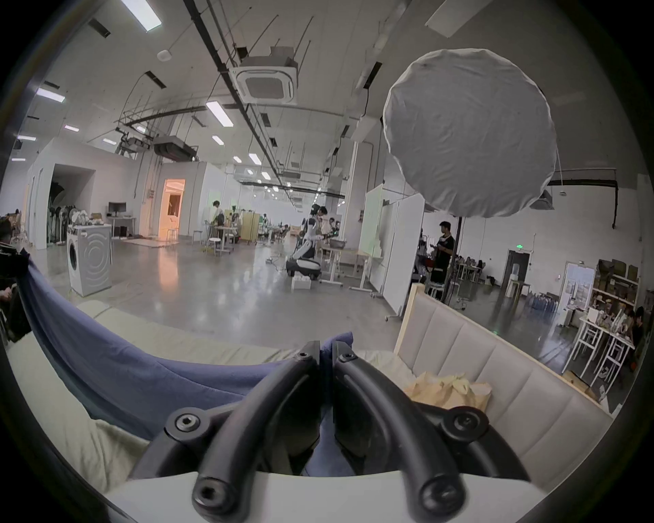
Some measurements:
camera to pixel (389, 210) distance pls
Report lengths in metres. 3.58
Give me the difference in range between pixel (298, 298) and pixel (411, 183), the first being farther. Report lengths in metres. 2.03
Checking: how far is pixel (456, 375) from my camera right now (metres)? 0.38
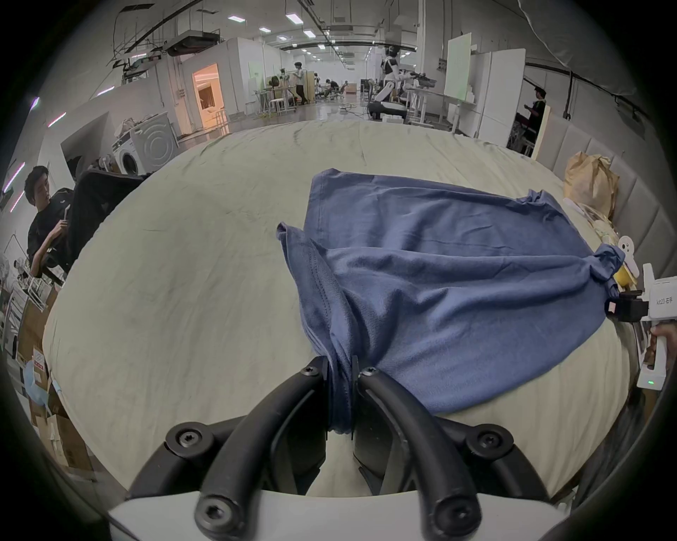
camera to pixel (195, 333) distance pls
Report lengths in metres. 0.15
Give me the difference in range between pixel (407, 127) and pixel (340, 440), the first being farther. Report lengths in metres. 0.55
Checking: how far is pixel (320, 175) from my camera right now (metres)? 0.29
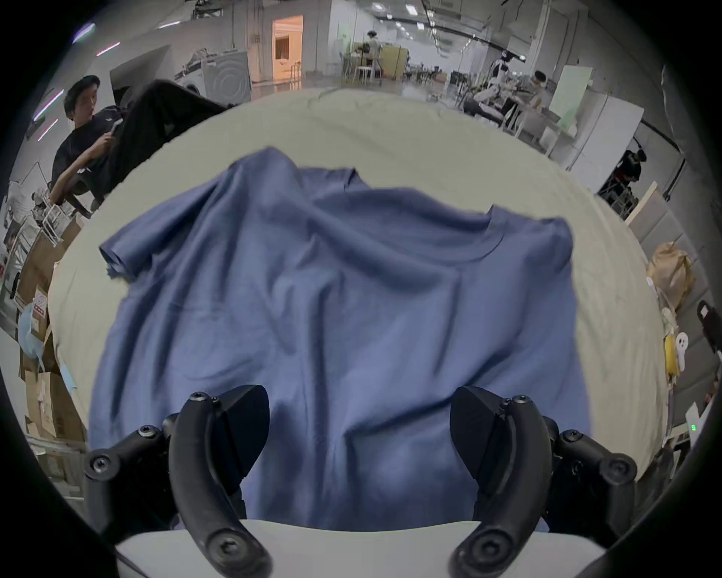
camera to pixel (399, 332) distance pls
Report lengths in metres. 0.14
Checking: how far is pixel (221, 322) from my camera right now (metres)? 0.13
